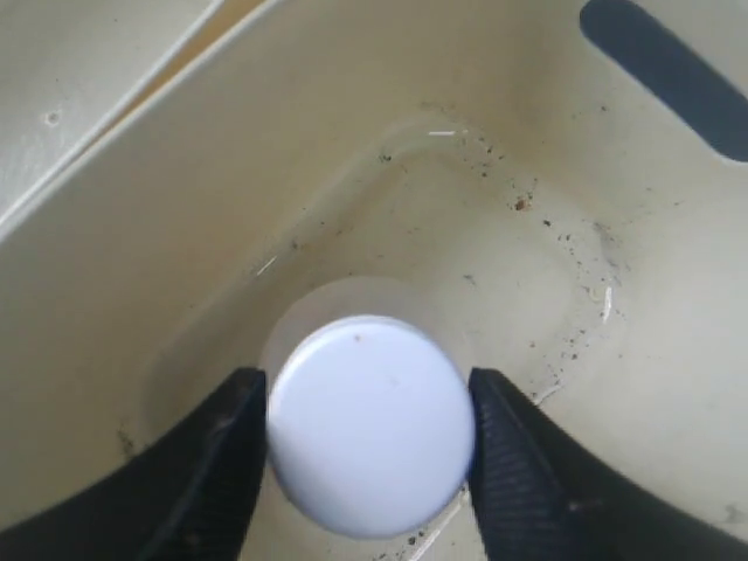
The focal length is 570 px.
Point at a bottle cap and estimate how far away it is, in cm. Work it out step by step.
Position in the image: (372, 422)
Edges: (370, 314), (370, 538)
Apparent size = 538 - 314 = 224 px
True size ≈ 4.0 cm
Distance = focal length * true size / apparent size = 570 * 4.0 / 224 = 10.2 cm
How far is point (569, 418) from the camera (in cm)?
25.3
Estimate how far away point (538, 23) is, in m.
0.20
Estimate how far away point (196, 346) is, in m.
0.26
